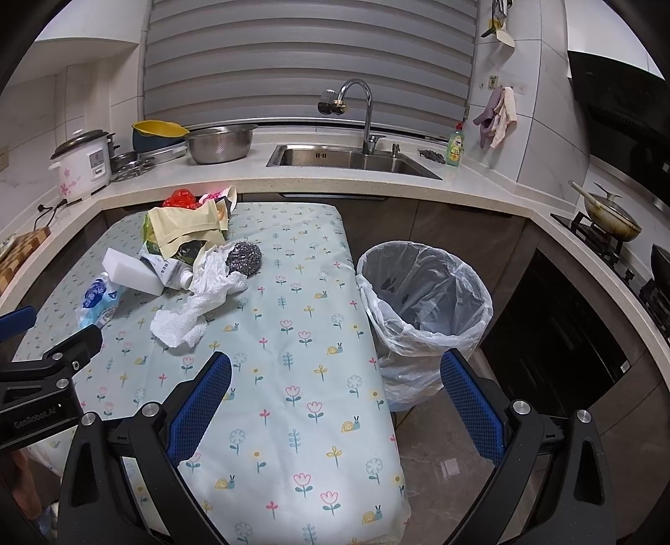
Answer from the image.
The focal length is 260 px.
Give me the depth of the spot at pixel (x=359, y=380). Answer in inches. Use a full sentence. The distance between the lens and the spot at pixel (x=359, y=380) is 10.8 inches.
i need the depth for the spot at pixel (x=215, y=248)
Answer in inches. Use a full sentence. Along the camera's viewing axis, the spot at pixel (x=215, y=248) is 15.4 inches out.
Which has the lower depth value, the spot at pixel (x=329, y=482) or the spot at pixel (x=116, y=335)? Use a full sentence. Of the two, the spot at pixel (x=329, y=482) and the spot at pixel (x=116, y=335), the one nearest the camera is the spot at pixel (x=329, y=482).
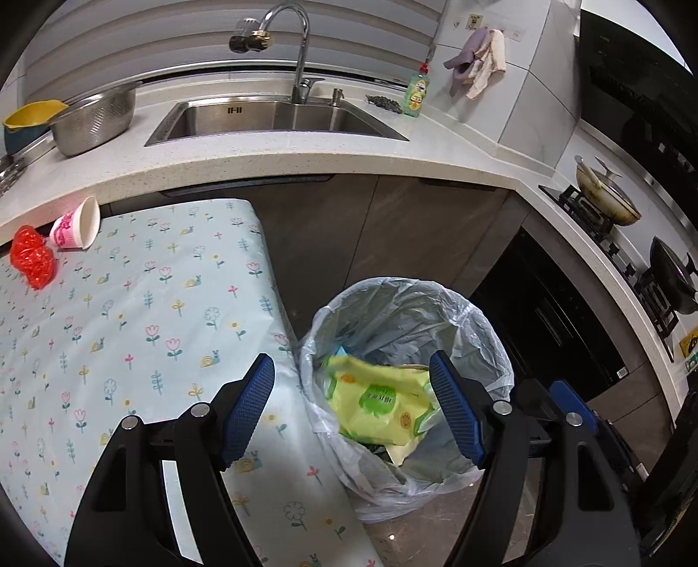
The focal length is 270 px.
Give me the depth of the spot at pixel (x=205, y=148). Answer in inches. Use a full sentence. The distance between the lens and the spot at pixel (x=205, y=148) is 13.6 inches.
i need the depth for the spot at pixel (x=562, y=292)
Answer in inches. Use a full sentence. Along the camera's viewing axis, the spot at pixel (x=562, y=292) is 24.4 inches out.
Which has the lower depth value, the spot at pixel (x=407, y=274) or the spot at pixel (x=428, y=177)? Use a full sentence. Of the two, the spot at pixel (x=407, y=274) and the spot at pixel (x=428, y=177), the one nearest the camera is the spot at pixel (x=428, y=177).
